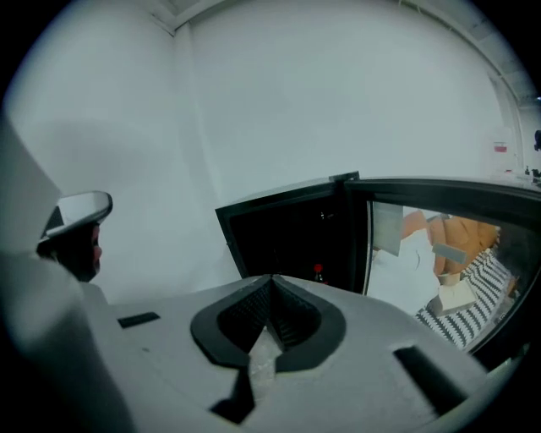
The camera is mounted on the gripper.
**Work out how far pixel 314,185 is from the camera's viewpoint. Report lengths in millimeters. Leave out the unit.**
310

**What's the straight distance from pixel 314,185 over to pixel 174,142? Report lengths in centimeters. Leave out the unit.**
79.9

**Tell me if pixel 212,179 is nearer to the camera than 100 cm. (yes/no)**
Yes.

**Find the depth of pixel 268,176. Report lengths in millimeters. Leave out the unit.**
649

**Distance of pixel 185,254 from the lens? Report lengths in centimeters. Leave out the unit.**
55.1

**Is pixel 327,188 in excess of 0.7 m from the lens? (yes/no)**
No.

